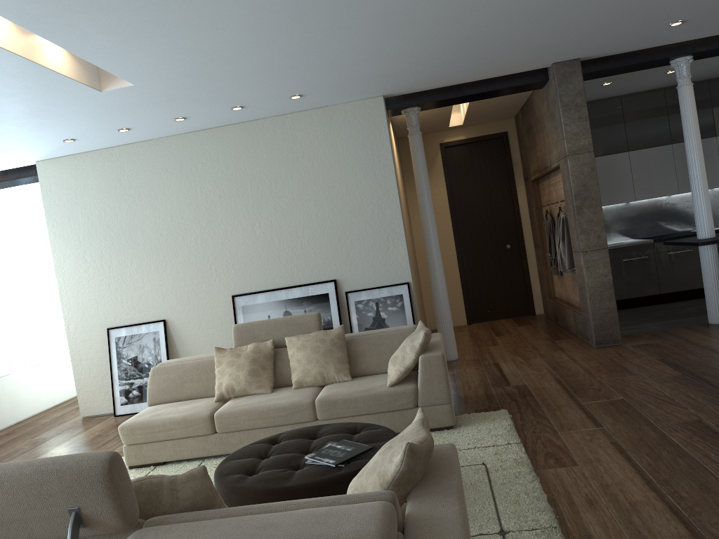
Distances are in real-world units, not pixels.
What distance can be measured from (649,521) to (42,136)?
5992mm

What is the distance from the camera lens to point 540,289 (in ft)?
30.9

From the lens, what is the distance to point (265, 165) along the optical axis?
6807mm

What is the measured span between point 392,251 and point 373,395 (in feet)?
7.96

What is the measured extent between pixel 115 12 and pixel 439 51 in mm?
2780

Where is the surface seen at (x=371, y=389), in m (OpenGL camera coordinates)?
(0.09, -0.89, -4.62)

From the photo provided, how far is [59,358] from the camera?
8.56 metres

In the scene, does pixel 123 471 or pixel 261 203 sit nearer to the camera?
pixel 123 471

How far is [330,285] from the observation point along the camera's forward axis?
677cm

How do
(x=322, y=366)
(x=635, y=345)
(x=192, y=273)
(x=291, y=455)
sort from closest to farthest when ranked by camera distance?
(x=291, y=455) < (x=322, y=366) < (x=635, y=345) < (x=192, y=273)

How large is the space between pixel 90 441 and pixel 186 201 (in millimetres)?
2672

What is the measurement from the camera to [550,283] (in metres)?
8.86

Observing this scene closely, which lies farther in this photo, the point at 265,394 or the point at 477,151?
the point at 477,151

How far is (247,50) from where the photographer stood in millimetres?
4590

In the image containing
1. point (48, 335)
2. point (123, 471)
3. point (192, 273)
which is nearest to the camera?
point (123, 471)

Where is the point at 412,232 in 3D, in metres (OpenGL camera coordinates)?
(0.82, 0.57, -9.57)

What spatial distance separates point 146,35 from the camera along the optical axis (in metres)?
4.00

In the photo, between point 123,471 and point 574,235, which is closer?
point 123,471

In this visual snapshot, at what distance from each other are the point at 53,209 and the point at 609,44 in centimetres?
620

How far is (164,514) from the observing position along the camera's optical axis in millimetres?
2012

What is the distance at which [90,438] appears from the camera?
6122 millimetres

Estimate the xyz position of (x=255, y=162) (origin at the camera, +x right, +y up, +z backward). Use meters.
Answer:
(-1.13, 1.17, -6.82)

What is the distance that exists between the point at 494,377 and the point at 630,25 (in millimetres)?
3419
